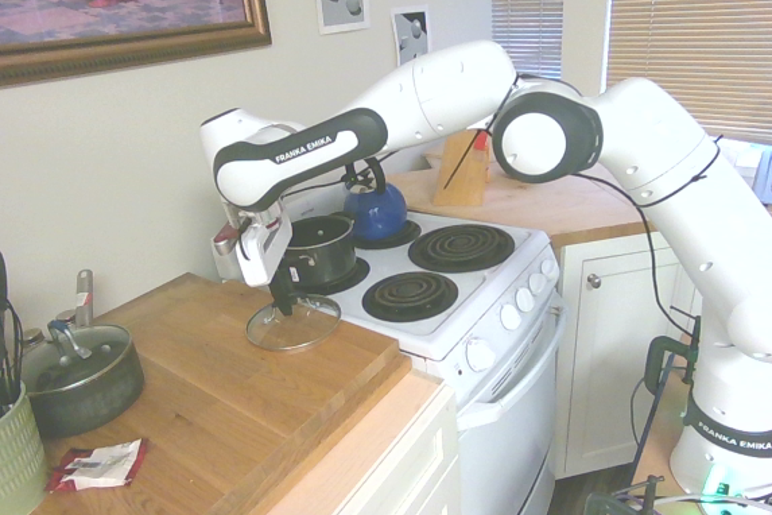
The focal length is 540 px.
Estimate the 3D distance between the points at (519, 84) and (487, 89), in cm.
4.7
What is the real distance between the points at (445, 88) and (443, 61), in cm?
3.5
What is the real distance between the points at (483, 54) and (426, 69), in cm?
7.1
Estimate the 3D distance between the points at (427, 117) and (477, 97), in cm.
6.6
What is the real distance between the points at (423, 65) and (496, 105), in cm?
10.3
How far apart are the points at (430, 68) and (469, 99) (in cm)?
6.3
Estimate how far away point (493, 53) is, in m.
0.637
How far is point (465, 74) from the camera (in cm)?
63.3
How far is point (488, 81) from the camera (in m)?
0.630
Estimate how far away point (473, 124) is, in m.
0.673
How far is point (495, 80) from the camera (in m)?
0.631
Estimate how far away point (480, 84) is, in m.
0.631
